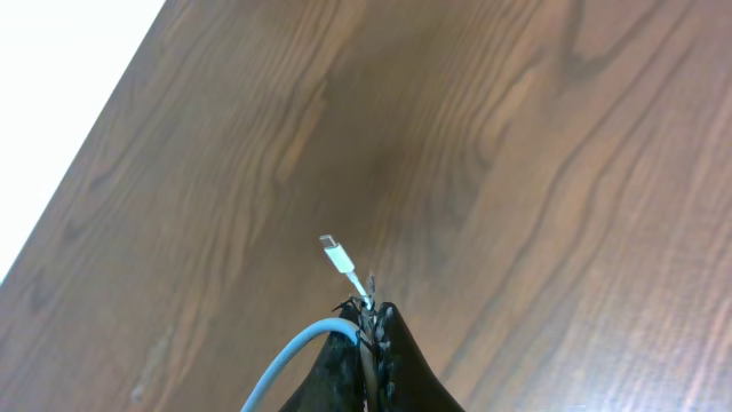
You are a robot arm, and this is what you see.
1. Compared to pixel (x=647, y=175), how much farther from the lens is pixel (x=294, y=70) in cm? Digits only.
14.9
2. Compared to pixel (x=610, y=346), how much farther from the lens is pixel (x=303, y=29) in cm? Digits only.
17.8
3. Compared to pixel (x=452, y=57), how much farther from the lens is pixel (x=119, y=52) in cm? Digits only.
17.4
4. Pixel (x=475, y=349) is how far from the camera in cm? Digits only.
27.7
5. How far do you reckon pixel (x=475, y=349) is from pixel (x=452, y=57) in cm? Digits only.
25.6
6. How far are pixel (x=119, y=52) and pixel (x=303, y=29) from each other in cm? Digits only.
29.3
